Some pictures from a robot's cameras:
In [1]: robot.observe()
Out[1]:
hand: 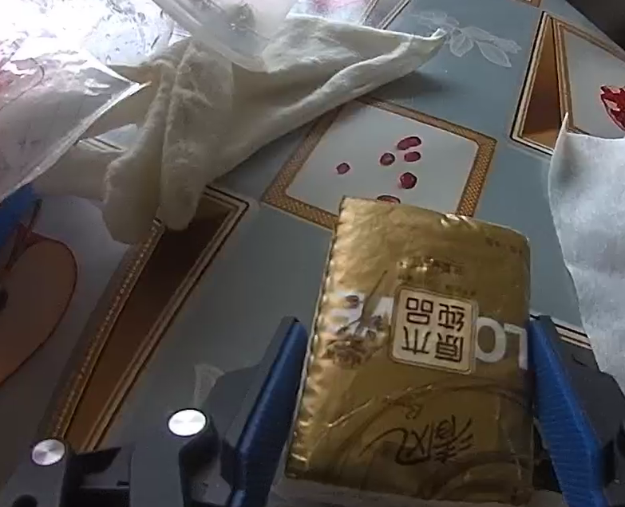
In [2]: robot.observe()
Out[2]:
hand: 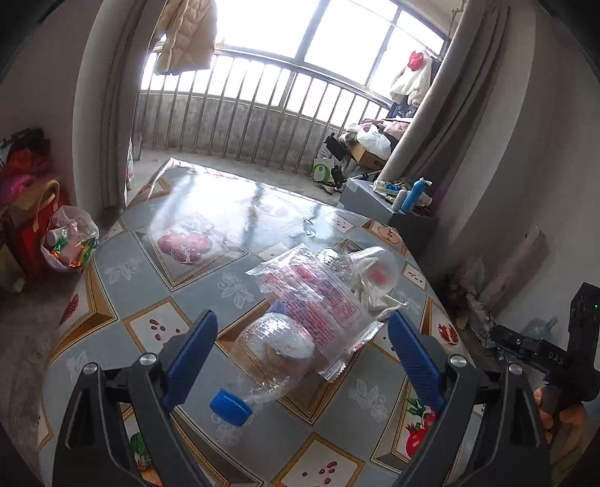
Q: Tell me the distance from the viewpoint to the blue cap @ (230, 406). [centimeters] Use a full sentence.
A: The blue cap @ (230, 406) has a depth from the camera of 13.3 cm.
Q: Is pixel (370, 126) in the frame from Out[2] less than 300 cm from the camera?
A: Yes
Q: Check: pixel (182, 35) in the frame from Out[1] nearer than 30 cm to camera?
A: Yes
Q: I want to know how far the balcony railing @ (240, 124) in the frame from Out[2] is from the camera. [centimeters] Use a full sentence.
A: Along the camera's viewing axis, the balcony railing @ (240, 124) in the frame from Out[2] is 186.1 cm out.
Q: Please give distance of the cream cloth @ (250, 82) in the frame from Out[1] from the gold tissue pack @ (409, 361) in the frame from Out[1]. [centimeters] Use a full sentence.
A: From the cream cloth @ (250, 82) in the frame from Out[1] to the gold tissue pack @ (409, 361) in the frame from Out[1] it is 12.2 cm.
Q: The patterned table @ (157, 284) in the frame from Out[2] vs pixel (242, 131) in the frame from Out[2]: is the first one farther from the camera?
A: No
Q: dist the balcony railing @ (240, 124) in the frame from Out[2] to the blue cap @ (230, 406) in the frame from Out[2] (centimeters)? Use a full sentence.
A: The blue cap @ (230, 406) in the frame from Out[2] lies at a distance from the balcony railing @ (240, 124) in the frame from Out[2] of about 222.6 cm.
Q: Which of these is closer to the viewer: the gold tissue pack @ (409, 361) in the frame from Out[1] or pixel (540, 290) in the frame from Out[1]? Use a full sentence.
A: The nearer to the camera, of the gold tissue pack @ (409, 361) in the frame from Out[1] and pixel (540, 290) in the frame from Out[1], is the gold tissue pack @ (409, 361) in the frame from Out[1].
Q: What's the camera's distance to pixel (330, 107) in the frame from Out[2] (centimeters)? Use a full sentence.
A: Seen from the camera, pixel (330, 107) in the frame from Out[2] lies at a depth of 189.1 cm.
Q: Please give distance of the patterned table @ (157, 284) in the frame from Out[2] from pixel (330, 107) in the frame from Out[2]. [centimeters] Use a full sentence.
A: The straight-line distance between the patterned table @ (157, 284) in the frame from Out[2] and pixel (330, 107) in the frame from Out[2] is 224.1 cm.
